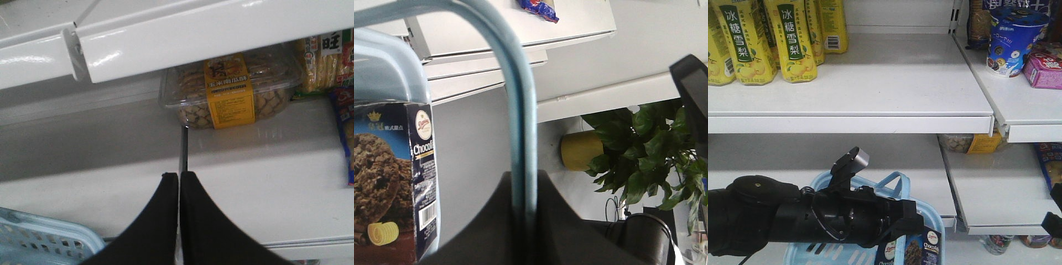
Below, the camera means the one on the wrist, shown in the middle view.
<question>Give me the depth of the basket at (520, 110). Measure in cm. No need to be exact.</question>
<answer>Somewhere near 9 centimeters.</answer>
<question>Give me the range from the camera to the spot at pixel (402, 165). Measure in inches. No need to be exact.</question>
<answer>It's about 8 inches away.</answer>
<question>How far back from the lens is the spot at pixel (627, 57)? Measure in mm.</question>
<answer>It's roughly 1096 millimeters from the lens.</answer>
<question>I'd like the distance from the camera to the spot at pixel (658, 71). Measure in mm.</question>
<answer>It's 1070 millimeters away.</answer>
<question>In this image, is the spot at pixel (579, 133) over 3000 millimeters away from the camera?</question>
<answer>No</answer>
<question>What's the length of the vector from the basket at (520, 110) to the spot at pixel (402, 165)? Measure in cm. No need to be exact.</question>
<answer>Estimated: 16 centimeters.</answer>
